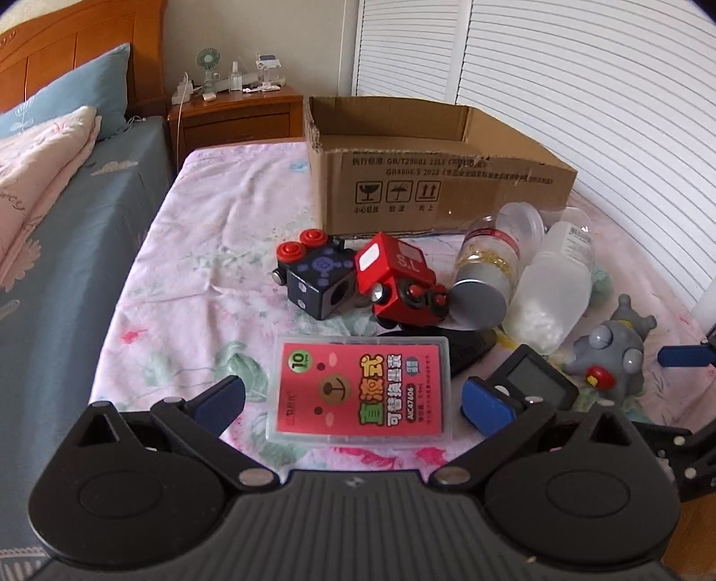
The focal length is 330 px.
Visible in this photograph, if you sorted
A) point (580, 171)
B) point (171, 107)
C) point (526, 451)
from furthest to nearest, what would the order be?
point (171, 107), point (580, 171), point (526, 451)

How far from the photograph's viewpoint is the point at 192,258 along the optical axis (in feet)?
0.787

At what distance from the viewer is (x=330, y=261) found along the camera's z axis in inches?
8.09

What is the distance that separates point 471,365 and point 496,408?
8.5 cm

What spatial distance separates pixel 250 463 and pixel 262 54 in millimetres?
1551

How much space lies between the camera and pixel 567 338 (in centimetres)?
20.5

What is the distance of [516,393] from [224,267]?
21.3 centimetres

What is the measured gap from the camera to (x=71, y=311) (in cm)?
29.9

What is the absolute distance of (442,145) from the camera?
430 millimetres

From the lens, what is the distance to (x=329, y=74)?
1.289 metres

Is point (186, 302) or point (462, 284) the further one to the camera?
point (186, 302)

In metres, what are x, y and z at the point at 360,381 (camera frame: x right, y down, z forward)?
(0.003, 0.036, 0.146)

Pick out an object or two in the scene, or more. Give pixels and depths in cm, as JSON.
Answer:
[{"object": "wooden nightstand", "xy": [237, 112], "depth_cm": 93.2}, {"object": "swab jar", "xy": [553, 293], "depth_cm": 17.1}, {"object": "black toy cube", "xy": [319, 282], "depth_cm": 19.2}, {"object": "red label", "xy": [364, 393], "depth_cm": 14.4}, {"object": "open cardboard box", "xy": [430, 179], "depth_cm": 24.0}, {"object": "silver-capped bottle", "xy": [486, 273], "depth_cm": 18.5}]

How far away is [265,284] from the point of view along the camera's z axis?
8.89 inches

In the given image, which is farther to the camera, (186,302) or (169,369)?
(186,302)

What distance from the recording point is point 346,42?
46.26 inches

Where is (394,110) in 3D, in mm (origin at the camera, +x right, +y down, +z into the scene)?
(56, -267, 414)

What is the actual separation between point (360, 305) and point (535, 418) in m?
0.149
